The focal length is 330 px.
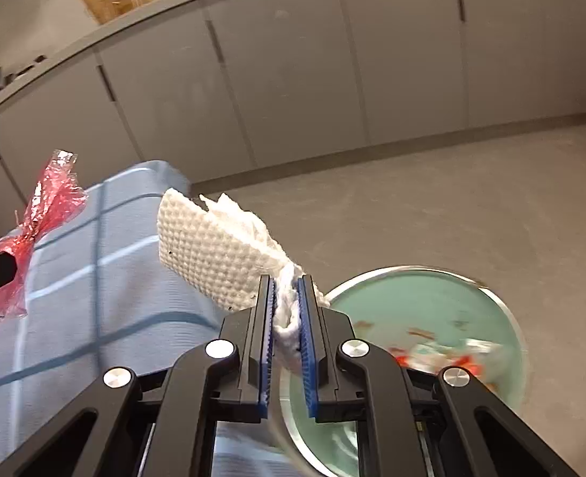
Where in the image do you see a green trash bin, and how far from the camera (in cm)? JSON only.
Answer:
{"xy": [420, 303], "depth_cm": 34.8}

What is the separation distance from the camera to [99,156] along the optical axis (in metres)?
1.157

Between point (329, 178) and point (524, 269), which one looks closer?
point (524, 269)

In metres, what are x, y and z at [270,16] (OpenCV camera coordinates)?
(-0.065, -0.678, 0.850)

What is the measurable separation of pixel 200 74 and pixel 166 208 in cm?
101.9

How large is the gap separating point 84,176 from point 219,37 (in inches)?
33.25

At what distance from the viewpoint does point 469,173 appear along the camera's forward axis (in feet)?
3.405

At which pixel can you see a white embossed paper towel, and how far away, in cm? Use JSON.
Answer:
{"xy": [208, 249], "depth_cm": 13.2}

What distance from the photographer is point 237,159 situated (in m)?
1.200

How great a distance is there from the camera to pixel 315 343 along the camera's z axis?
0.082 m

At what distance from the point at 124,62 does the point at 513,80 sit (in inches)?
56.97

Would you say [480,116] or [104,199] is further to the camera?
[480,116]

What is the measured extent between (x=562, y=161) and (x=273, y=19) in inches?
47.02

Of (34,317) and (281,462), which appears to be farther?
(34,317)

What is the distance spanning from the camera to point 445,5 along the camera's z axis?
2.627 feet

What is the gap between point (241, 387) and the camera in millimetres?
70

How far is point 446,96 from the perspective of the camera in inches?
40.42

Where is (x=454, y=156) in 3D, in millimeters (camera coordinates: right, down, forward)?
(617, -297, 1126)

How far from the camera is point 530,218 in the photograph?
824 mm
